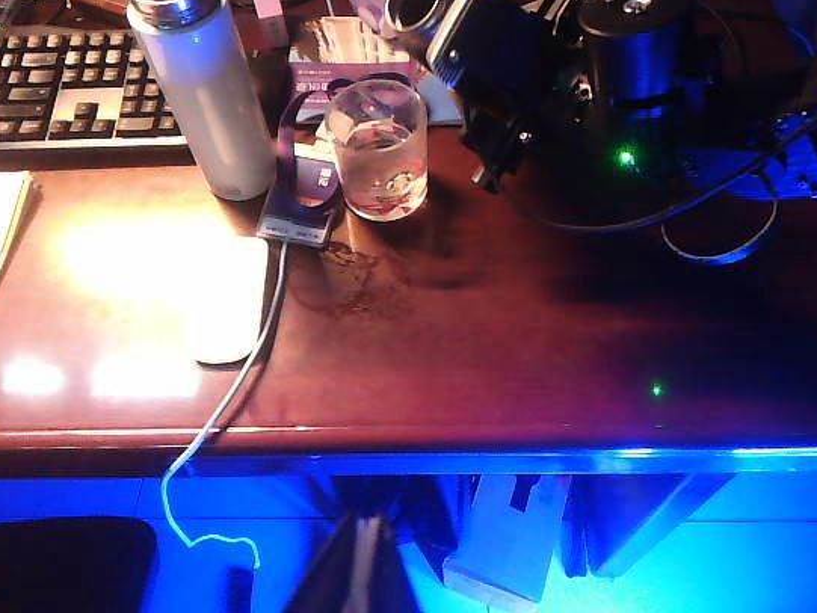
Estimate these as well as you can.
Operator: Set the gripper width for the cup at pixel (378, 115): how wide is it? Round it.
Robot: Maybe 0.07 m.
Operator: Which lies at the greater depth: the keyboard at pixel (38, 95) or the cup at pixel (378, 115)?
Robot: The keyboard, it's more distant.
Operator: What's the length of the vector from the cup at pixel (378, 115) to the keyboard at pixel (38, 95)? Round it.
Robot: About 0.34 m apart.
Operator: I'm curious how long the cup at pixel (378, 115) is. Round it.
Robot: I'd say 0.11 m.
